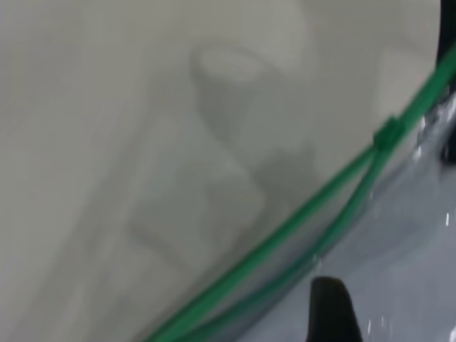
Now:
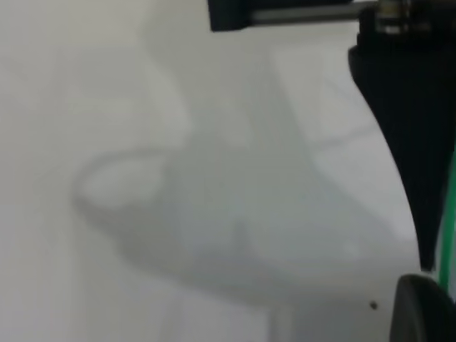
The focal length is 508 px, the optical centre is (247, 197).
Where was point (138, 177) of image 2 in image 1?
[248, 107]
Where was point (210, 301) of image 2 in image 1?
[268, 219]
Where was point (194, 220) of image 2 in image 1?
[278, 157]
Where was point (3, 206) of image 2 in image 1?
[143, 83]
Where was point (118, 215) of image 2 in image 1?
[223, 127]
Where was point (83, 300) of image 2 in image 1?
[175, 174]
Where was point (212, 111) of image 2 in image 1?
[323, 85]
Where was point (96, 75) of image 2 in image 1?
[246, 21]
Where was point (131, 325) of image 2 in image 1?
[203, 208]
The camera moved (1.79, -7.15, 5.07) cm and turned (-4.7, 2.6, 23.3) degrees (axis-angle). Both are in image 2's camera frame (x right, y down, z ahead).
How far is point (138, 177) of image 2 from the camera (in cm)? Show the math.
In image 1: (248, 107)
Lens distortion: small
Without the rotation = (248, 107) rotated by (4.7, -2.6, -23.3) degrees = (180, 76)
Disparity in y = 76 − 177 = -101 px
Pixels from centre = 76 − 197 = -121 px
Depth = (focal length × move down − pixels from centre × move ahead) ÷ disparity = (508 × (-7.15) − (-121) × 5.07) ÷ (-101) = (-3632.2 − (-613.47)) ÷ (-101) = -3018.73 ÷ (-101) = 29.9 cm
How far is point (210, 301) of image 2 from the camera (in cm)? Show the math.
In image 1: (268, 219)
Lens distortion: small
Without the rotation = (268, 219) rotated by (4.7, -2.6, -23.3) degrees = (244, 173)
Disparity in y = 173 − 301 = -128 px
Pixels from centre = 173 − 197 = -24 px
Depth = (focal length × move down − pixels from centre × move ahead) ÷ disparity = (508 × (-7.15) − (-24) × 5.07) ÷ (-128) = (-3632.2 − (-121.68)) ÷ (-128) = -3510.52 ÷ (-128) = 27.4 cm
